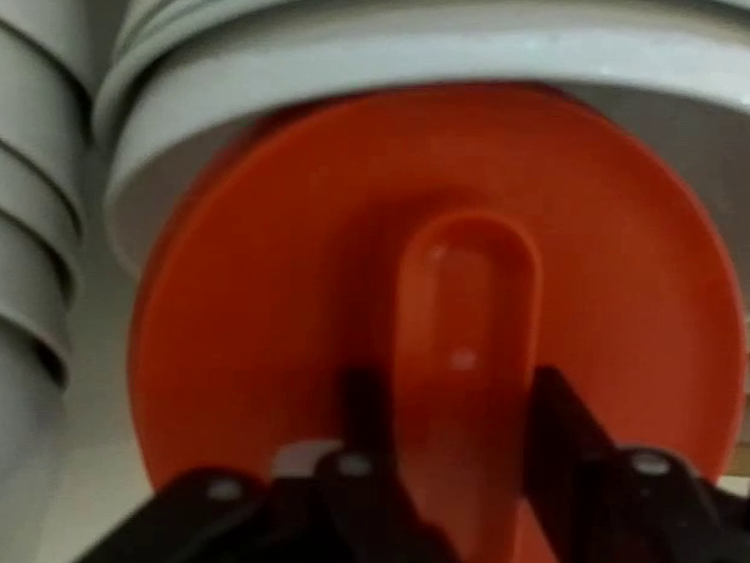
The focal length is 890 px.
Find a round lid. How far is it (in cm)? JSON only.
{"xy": [443, 238], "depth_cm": 15.4}
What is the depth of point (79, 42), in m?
0.217
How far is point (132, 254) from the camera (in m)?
0.216
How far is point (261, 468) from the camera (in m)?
0.177
